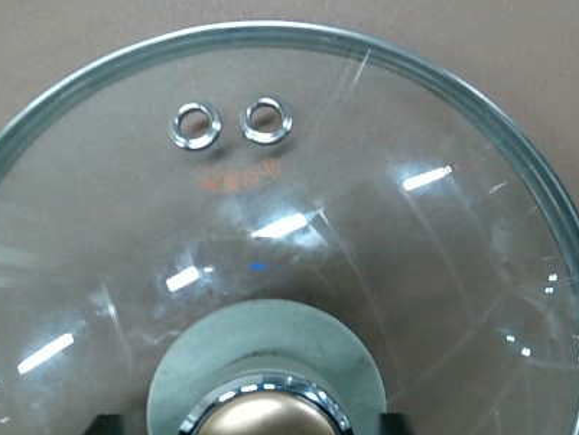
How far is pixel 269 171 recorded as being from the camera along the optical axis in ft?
0.62

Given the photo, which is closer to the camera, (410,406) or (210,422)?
(210,422)

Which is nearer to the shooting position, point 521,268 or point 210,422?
point 210,422

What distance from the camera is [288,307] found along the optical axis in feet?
0.56

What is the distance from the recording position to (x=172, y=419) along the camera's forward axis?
16.1cm

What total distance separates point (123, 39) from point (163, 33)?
0.044 ft

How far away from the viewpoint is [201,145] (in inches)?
7.31

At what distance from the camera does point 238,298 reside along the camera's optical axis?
19.1cm

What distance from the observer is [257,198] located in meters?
0.19

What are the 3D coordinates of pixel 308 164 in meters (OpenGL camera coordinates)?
(0.006, 0.018, -0.188)

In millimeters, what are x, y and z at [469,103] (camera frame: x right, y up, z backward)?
(60, 38, -188)

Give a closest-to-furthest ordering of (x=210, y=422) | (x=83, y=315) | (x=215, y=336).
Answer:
(x=210, y=422)
(x=215, y=336)
(x=83, y=315)

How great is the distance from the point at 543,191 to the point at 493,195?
17 millimetres

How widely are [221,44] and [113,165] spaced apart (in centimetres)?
5.3

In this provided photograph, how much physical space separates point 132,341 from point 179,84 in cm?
8.8

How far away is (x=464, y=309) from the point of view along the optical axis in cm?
19.6

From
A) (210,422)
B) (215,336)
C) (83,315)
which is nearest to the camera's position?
(210,422)

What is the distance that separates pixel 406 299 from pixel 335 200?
0.04 m

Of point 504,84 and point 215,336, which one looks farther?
point 504,84

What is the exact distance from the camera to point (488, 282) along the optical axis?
0.20 m

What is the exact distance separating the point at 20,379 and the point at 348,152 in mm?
136

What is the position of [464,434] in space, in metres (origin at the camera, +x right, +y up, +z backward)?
(0.063, -0.078, -0.199)

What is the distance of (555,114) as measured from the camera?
0.19m
